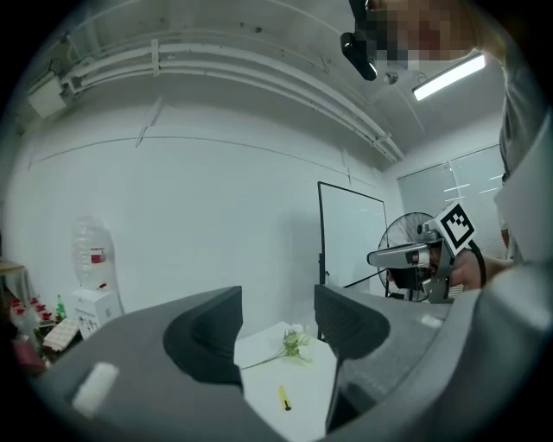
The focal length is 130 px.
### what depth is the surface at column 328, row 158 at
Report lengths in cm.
151.8 centimetres, roughly.

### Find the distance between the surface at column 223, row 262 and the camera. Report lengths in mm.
Around 899 millimetres.

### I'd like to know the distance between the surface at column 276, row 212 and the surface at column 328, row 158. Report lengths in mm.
They're about 1072 millimetres apart.

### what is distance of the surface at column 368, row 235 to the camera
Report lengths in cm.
Close to 115.3 centimetres.

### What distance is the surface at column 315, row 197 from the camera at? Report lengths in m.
Looks like 1.323 metres.

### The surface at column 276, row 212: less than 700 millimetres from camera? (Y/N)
N

